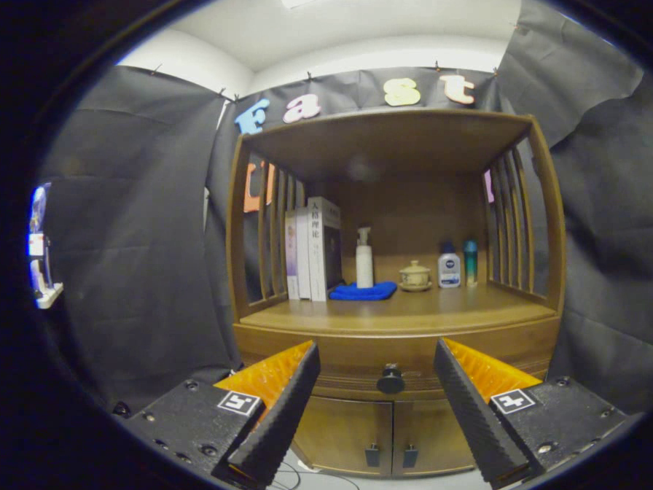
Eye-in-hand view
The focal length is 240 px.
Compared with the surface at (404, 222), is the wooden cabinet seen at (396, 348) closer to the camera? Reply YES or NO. YES
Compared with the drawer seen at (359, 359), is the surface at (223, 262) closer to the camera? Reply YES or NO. NO
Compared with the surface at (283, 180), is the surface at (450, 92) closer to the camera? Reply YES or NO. NO
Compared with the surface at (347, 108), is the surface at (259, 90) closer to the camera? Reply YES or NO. NO
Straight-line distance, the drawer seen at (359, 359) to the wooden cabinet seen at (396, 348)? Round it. roughly 6 cm
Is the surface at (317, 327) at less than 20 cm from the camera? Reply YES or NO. NO
